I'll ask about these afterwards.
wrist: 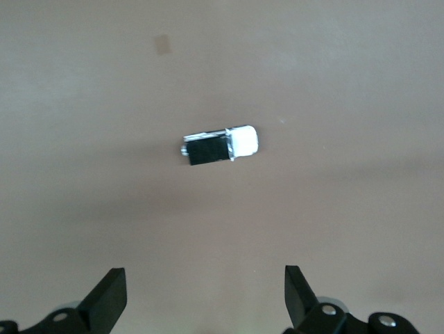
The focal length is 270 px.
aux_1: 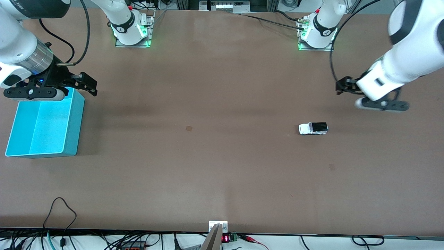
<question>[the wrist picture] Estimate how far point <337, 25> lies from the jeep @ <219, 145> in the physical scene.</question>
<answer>In the real scene, the jeep @ <219, 145> and point <337, 25> are separated by 28cm, point to point.</answer>
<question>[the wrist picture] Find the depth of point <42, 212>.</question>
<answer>The estimated depth of point <42, 212> from the camera is 53cm.</answer>
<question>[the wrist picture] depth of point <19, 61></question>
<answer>Point <19, 61> has a depth from the camera of 46cm.</answer>
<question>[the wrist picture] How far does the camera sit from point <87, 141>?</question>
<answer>The distance from the camera to point <87, 141> is 50cm.</answer>
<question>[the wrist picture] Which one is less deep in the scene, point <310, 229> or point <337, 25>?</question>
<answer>Out of point <310, 229> and point <337, 25>, closest to the camera is point <337, 25>.</answer>
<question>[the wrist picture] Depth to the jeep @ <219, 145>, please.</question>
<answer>From where the picture was taken, the jeep @ <219, 145> is about 47cm away.</answer>
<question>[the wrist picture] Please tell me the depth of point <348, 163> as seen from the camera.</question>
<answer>Seen from the camera, point <348, 163> lies at a depth of 51cm.</answer>
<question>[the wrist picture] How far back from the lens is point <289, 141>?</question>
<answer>The estimated depth of point <289, 141> from the camera is 50cm.</answer>
